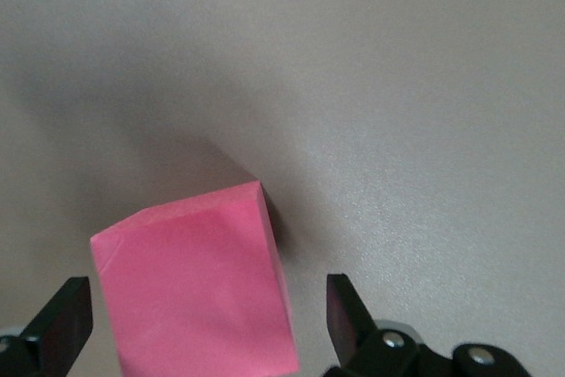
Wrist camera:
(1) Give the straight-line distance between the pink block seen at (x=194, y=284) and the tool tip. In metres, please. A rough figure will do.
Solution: 0.04 metres
